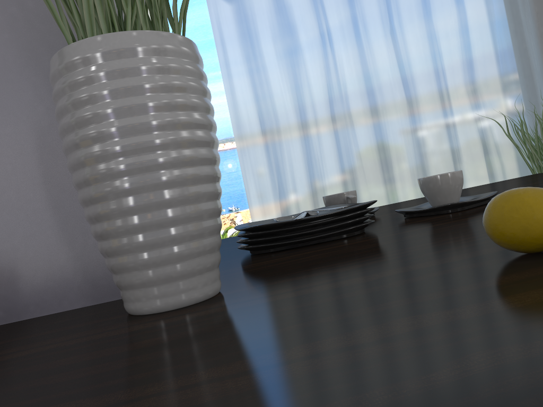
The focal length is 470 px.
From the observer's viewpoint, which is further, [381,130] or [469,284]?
[381,130]

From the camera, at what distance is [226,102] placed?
12.2ft

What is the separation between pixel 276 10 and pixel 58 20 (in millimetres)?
3368

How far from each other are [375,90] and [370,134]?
36 cm

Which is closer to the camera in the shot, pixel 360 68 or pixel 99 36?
pixel 99 36

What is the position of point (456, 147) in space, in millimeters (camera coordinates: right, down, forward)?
(1463, -446, 3713)

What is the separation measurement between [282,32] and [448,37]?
1.31m

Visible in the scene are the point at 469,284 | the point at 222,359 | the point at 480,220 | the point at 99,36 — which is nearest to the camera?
the point at 222,359

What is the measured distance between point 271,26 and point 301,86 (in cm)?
50

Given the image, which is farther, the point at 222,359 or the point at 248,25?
the point at 248,25

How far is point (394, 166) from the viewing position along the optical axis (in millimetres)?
3662

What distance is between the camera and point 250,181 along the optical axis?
11.6 feet

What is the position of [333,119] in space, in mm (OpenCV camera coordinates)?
(473, -637, 3567)

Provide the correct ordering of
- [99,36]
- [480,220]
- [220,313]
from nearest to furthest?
[220,313] → [99,36] → [480,220]

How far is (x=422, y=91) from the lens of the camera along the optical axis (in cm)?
368

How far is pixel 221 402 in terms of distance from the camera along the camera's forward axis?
0.65 ft

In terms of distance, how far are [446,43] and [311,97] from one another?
1.16m

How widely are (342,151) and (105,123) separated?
10.8 feet

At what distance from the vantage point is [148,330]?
36 centimetres

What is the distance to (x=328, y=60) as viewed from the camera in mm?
3595

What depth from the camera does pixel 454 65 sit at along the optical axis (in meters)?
3.68

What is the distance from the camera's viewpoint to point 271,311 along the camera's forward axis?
343mm

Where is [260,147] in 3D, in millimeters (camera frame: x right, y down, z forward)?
(-81, -418, 3515)
